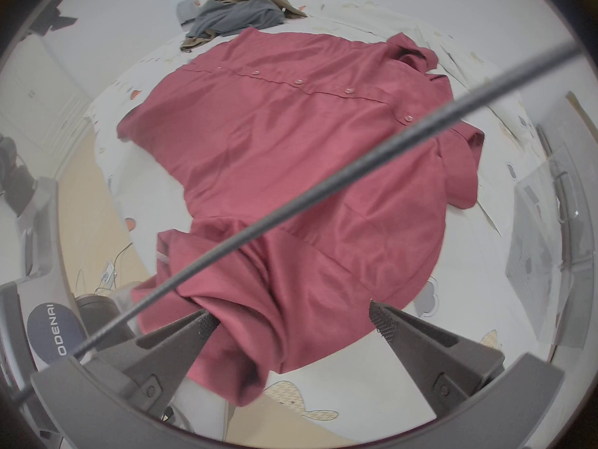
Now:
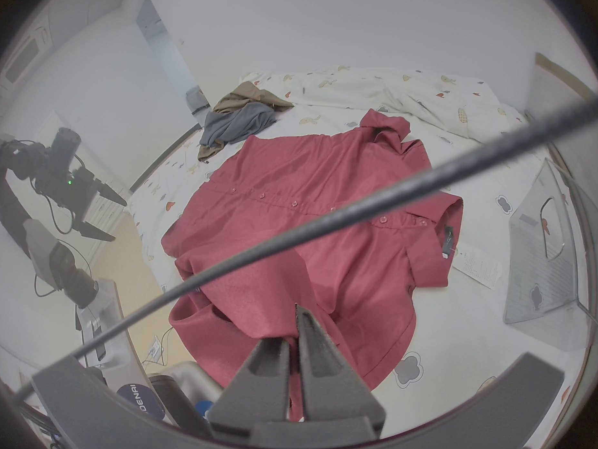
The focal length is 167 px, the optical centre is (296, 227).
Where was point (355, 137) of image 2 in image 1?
[380, 47]
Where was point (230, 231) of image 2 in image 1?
[204, 105]
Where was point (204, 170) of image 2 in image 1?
[184, 57]
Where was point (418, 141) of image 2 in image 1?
[445, 76]
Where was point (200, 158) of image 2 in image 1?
[182, 48]
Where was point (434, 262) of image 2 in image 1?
[467, 173]
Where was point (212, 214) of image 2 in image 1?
[185, 90]
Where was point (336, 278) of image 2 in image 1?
[354, 154]
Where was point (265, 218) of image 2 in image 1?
[257, 91]
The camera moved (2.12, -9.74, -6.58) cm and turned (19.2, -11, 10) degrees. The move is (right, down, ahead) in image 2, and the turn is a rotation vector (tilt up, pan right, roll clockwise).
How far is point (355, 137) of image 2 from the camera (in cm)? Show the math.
In image 1: (380, 47)
Lens distortion: too large to triangulate
Estimated depth ~ 35.5 cm
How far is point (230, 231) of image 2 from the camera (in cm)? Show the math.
In image 1: (204, 105)
Lens distortion: too large to triangulate
Estimated depth ~ 35.4 cm
